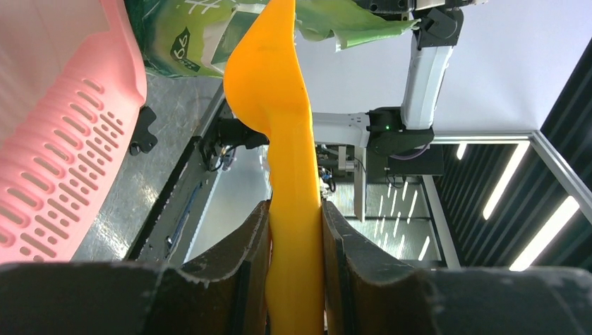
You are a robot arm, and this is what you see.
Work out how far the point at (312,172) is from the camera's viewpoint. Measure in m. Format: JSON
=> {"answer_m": 0.138}
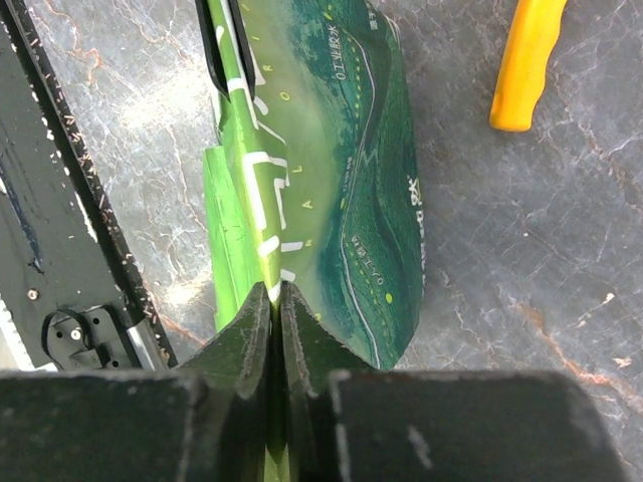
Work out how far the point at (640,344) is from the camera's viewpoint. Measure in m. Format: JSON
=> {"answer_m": 0.318}
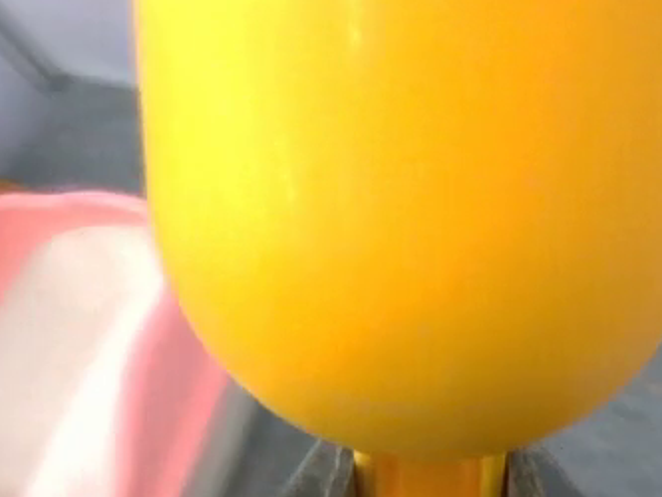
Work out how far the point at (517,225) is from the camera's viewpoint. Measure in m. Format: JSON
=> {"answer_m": 0.079}
